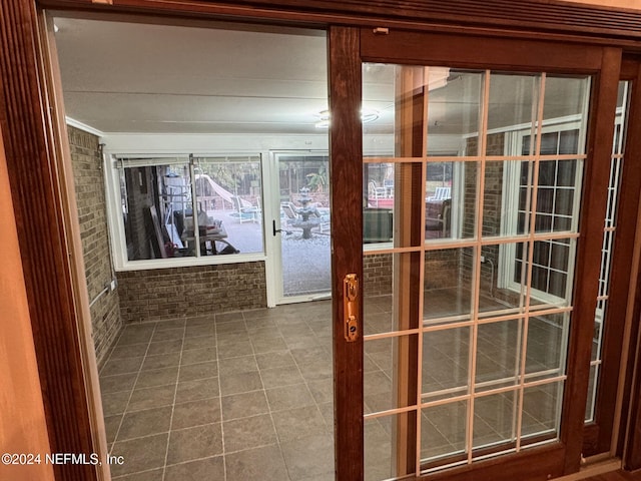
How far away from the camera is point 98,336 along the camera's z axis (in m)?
3.53

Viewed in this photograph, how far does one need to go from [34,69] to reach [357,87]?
38.3 inches

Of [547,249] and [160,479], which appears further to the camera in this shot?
[160,479]

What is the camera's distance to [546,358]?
72.4 inches

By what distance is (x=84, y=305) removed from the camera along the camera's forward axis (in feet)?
4.03

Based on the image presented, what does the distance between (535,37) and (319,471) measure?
238 centimetres

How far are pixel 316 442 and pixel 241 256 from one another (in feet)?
9.35

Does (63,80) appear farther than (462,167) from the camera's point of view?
Yes

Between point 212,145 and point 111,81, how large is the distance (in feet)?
8.02

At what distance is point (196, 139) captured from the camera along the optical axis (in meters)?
4.50

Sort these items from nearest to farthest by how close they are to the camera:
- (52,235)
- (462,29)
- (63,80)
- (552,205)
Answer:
(52,235), (462,29), (552,205), (63,80)

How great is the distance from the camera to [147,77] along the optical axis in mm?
2080

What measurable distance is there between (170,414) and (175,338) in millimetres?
1471

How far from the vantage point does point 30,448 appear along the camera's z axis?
1.20m

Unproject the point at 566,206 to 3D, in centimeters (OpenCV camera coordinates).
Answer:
(114, -16, 174)

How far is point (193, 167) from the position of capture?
15.1ft

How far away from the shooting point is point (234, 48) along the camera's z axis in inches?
66.2

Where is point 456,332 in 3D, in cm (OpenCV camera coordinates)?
(62, 42, 170)

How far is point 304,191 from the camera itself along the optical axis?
201 inches

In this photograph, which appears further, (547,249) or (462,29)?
(547,249)

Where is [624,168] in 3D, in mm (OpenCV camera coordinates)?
(1422, -335, 1747)

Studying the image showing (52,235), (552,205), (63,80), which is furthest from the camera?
(63,80)

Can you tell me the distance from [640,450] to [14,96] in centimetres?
304
